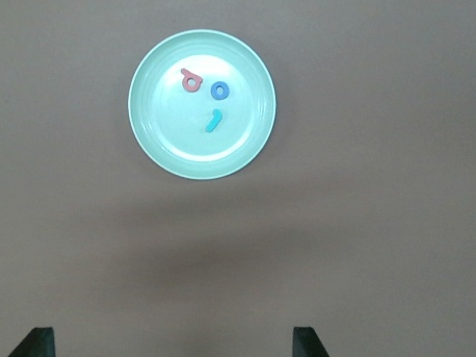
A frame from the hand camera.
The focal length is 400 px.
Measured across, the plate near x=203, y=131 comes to 0.20 metres.
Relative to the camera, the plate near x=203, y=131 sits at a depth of 0.56 metres.
